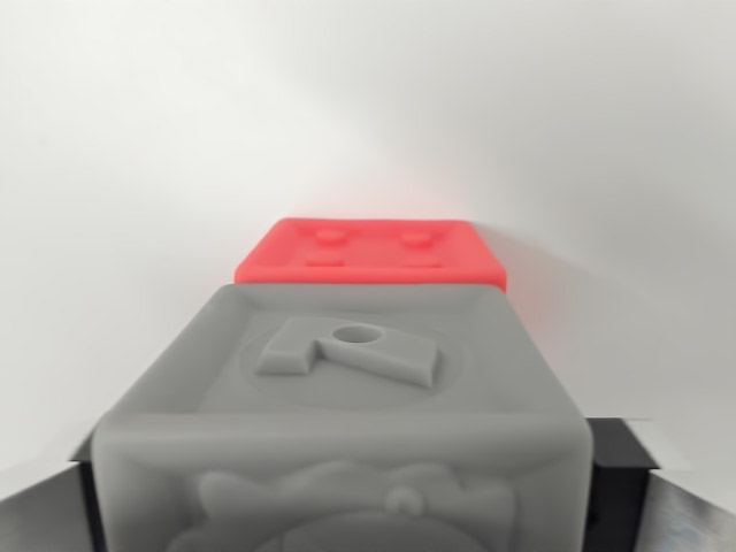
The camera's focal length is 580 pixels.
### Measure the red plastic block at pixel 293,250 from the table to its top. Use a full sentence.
As it sits, the red plastic block at pixel 293,250 is 5.0 cm tall.

